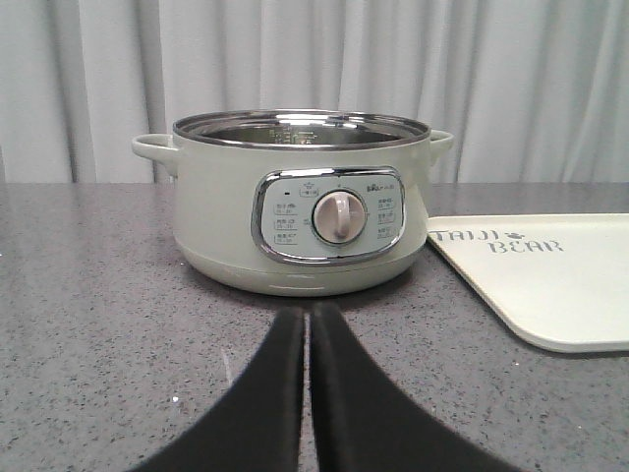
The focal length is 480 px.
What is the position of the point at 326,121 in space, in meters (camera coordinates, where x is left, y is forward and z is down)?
(-0.027, 0.568, -0.110)

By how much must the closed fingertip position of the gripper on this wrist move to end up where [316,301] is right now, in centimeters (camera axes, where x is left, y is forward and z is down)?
(-1.1, 28.9, 4.2)

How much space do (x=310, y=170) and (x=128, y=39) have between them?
50.1 cm

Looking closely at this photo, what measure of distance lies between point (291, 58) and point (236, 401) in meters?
0.715

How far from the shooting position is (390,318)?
1.284 ft

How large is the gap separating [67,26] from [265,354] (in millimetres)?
783

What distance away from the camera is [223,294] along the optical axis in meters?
0.425

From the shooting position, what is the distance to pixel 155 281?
1.467ft

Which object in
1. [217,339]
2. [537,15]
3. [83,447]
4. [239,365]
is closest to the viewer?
[83,447]

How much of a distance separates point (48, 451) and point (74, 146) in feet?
2.012

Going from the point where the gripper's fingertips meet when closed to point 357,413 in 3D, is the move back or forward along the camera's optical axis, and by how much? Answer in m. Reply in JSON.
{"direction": "back", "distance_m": 0.048}

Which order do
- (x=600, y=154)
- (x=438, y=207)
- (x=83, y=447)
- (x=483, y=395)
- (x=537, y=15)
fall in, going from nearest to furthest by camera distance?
(x=83, y=447), (x=483, y=395), (x=438, y=207), (x=537, y=15), (x=600, y=154)

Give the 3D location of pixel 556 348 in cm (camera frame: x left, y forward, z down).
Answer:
(-17.6, 34.2, 9.3)

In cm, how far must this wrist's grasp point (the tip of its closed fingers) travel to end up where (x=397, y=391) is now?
4.4

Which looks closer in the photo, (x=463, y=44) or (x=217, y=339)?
(x=217, y=339)

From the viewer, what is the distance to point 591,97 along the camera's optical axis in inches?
30.83

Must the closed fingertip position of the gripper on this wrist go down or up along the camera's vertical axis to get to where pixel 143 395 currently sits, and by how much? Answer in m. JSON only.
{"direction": "down", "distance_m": 0.081}

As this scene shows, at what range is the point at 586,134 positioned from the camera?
0.803m

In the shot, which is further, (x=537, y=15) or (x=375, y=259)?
(x=537, y=15)

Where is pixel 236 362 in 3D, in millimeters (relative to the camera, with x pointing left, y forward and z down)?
(46, 334, 100)

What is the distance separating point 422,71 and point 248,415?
758 millimetres

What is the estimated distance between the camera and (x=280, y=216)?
0.359m

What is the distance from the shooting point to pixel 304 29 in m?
0.737

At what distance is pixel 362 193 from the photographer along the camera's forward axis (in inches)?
14.29

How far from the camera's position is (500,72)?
76.0 cm

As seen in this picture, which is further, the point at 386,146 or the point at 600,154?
the point at 600,154

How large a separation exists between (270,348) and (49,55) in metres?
0.778
